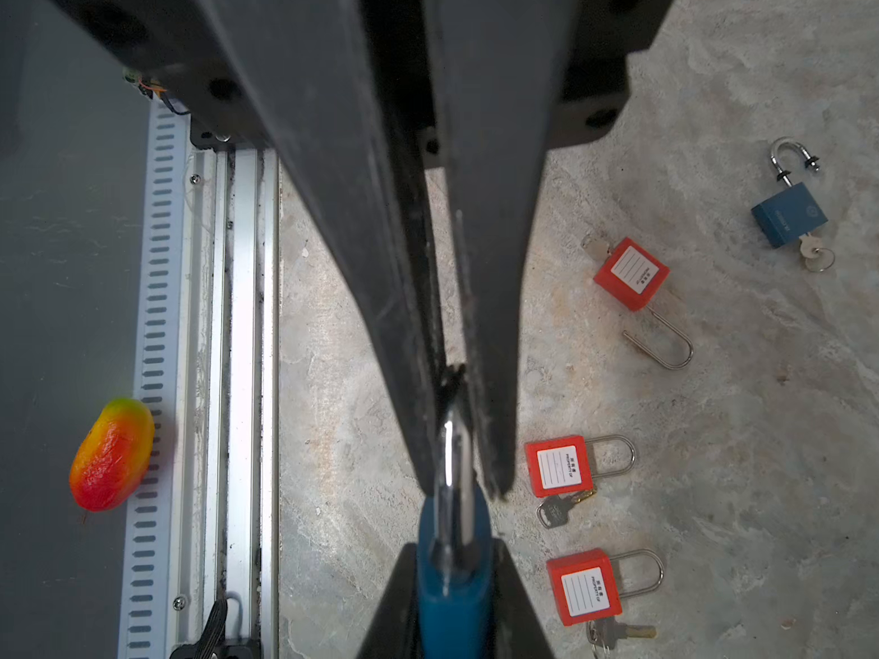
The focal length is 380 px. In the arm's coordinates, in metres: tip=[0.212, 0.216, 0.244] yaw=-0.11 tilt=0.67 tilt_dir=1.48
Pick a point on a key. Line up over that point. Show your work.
Key: pixel (554, 508)
Spot straight below the gripper: (443, 472)
Offset right in the image ≈ 0.092 m
Offset up in the image ≈ -0.026 m
Image right, in the arm's axes = (cos(yaw), sin(yaw)) = (cos(-0.11), sin(-0.11)) = (0.994, -0.110)
Image up, in the arm's axes = (-sin(yaw), cos(yaw)) = (0.110, 0.994)
Move = offset right × image right + offset up × image up = 0.092 × (0.994, -0.110) + (-0.026) × (0.110, 0.994) = (0.089, -0.036) m
New position = tip + move = (0.212, 0.216) + (0.089, -0.036) = (0.301, 0.180) m
Length of the move = √(0.089² + (-0.036)²) = 0.096 m
Already lined up (within 0.02 m)? 0.096 ≥ 0.02, so no
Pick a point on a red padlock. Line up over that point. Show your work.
Red padlock: pixel (588, 597)
Spot straight below the gripper: (443, 472)
Offset right in the image ≈ 0.110 m
Offset up in the image ≈ -0.082 m
Image right, in the arm's axes = (cos(yaw), sin(yaw)) = (cos(-0.11), sin(-0.11)) = (0.994, -0.110)
Image up, in the arm's axes = (-sin(yaw), cos(yaw)) = (0.110, 0.994)
Move = offset right × image right + offset up × image up = 0.110 × (0.994, -0.110) + (-0.082) × (0.110, 0.994) = (0.100, -0.094) m
New position = tip + move = (0.212, 0.216) + (0.100, -0.094) = (0.312, 0.122) m
Length of the move = √(0.100² + (-0.094)²) = 0.137 m
Already lined up (within 0.02 m)? 0.137 ≥ 0.02, so no
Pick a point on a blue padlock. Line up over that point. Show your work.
Blue padlock: pixel (790, 216)
Spot straight below the gripper: (443, 472)
Offset right in the image ≈ 0.295 m
Offset up in the image ≈ 0.199 m
Image right, in the arm's axes = (cos(yaw), sin(yaw)) = (cos(-0.11), sin(-0.11)) = (0.994, -0.110)
Image up, in the arm's axes = (-sin(yaw), cos(yaw)) = (0.110, 0.994)
Move = offset right × image right + offset up × image up = 0.295 × (0.994, -0.110) + 0.199 × (0.110, 0.994) = (0.315, 0.165) m
New position = tip + move = (0.212, 0.216) + (0.315, 0.165) = (0.527, 0.381) m
Length of the move = √(0.315² + 0.165²) = 0.356 m
Already lined up (within 0.02 m)? 0.356 ≥ 0.02, so no
